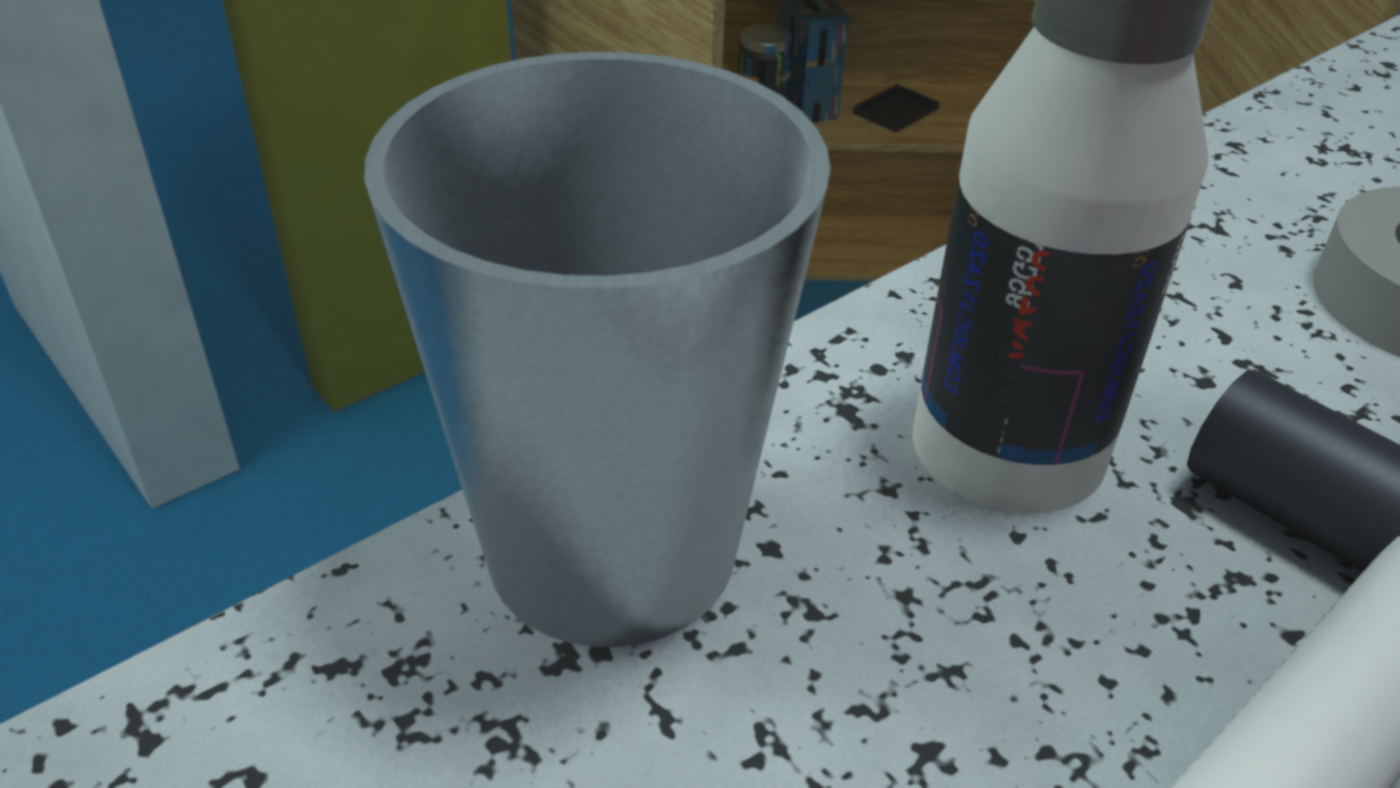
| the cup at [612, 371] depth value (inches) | 7.4 |
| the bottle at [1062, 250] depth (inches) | 9.1 |
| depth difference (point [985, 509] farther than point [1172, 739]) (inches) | 1.8 |
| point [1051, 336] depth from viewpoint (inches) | 9.6 |
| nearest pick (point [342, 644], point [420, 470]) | point [342, 644] |
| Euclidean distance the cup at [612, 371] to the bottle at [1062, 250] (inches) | 3.8 |
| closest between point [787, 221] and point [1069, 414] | point [787, 221] |
